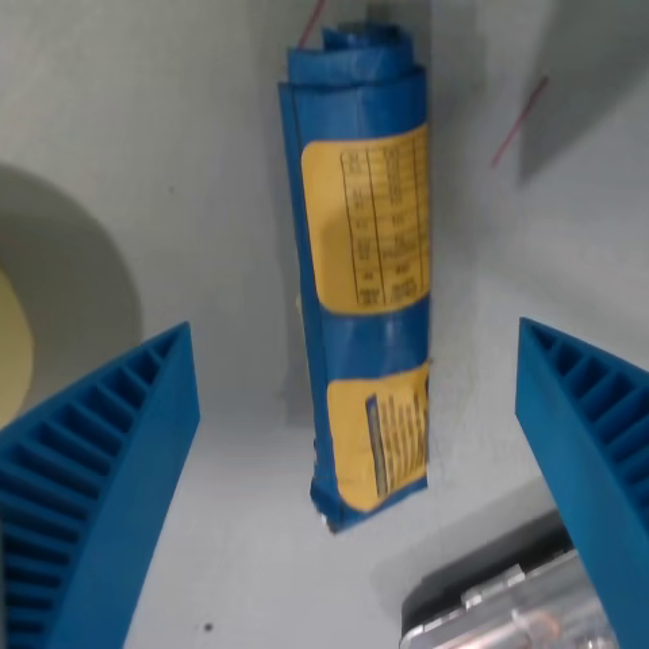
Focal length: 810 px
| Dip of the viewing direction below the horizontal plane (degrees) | 65 |
